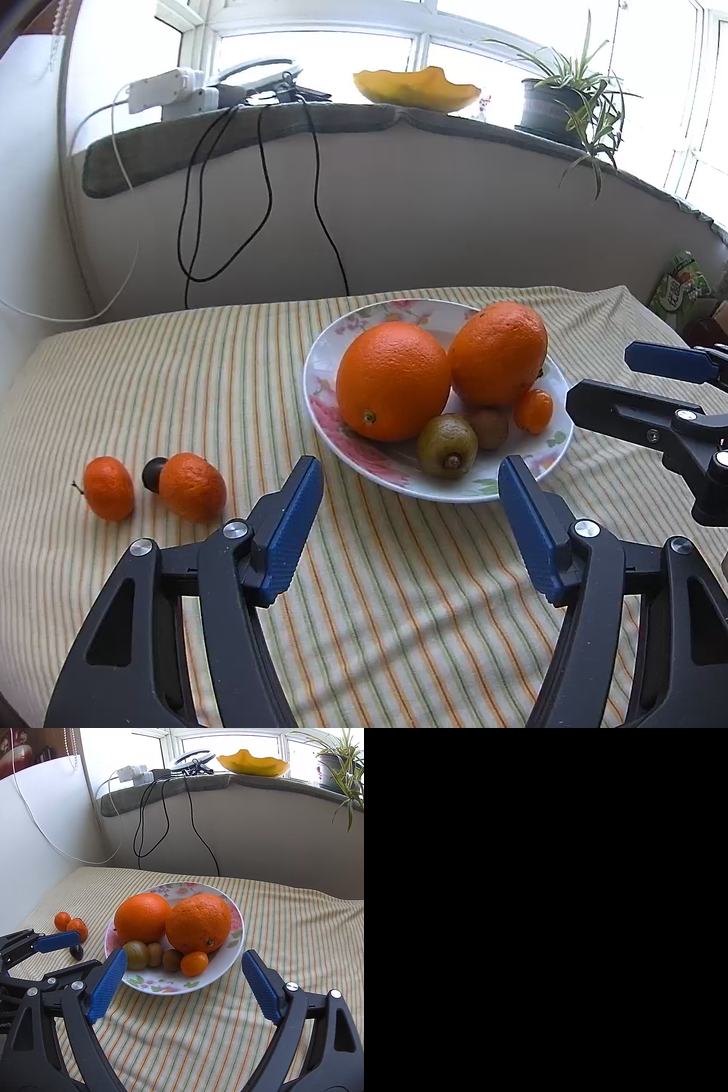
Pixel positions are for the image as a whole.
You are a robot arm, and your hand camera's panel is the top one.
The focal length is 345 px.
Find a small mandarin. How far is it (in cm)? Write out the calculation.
Position in the image: (534, 412)
Edge pixels: (524, 431), (544, 390)
Apparent size = sqrt((544 - 524)**2 + (431 - 390)**2) = 46 px
Actual size ~ 2.7 cm
Depth = focal length * actual size / apparent size = 345 * 2.7 / 46 = 20.3 cm
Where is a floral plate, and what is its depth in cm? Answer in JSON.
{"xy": [328, 358], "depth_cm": 22.2}
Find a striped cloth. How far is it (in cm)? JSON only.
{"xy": [390, 588], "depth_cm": 14.2}
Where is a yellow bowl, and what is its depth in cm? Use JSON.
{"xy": [418, 87], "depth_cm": 31.6}
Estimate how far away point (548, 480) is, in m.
0.202
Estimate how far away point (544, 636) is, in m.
0.124
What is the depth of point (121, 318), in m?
0.367
